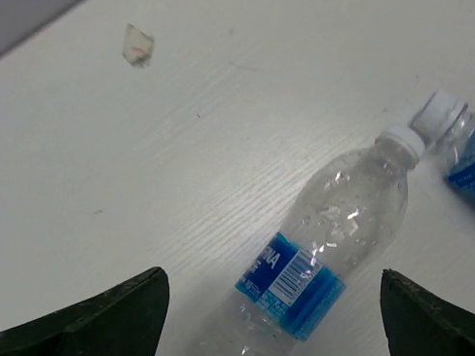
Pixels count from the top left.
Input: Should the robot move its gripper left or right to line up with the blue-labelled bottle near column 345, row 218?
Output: right
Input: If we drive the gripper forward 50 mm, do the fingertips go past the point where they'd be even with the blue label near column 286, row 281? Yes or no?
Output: yes
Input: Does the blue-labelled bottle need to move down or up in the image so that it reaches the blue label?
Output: down
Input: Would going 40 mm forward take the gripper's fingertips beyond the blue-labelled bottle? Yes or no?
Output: no
